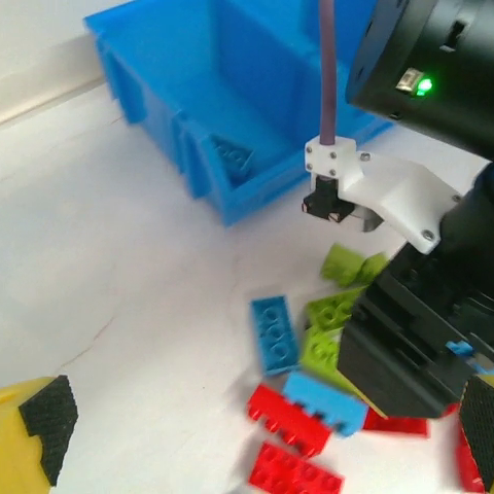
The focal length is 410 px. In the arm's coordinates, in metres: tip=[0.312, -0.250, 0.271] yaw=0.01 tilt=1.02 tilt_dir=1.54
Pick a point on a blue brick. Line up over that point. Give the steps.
Blue brick: at (337, 409)
Going straight down, the gripper lands at: (246, 470)
Gap right in the image ≈ 0.066 m
Gap up in the image ≈ 0.038 m
Image right, in the arm's axes = (cos(yaw), sin(yaw)) = (cos(0.01), sin(0.01)) = (1.000, 0.010)
Image up, in the arm's axes = (-sin(yaw), cos(yaw)) = (-0.010, 1.000)
Move = gap right × image right + gap up × image up = 0.066 × (1.000, 0.010) + 0.038 × (-0.010, 1.000) = (0.066, 0.039) m
Goal = tip + move = (0.312, -0.250) + (0.066, 0.039) = (0.378, -0.211) m
Distance to move = √(0.066² + 0.039²) = 0.077 m
Lined up already (within 0.02 m)? 0.077 ≥ 0.02, so no
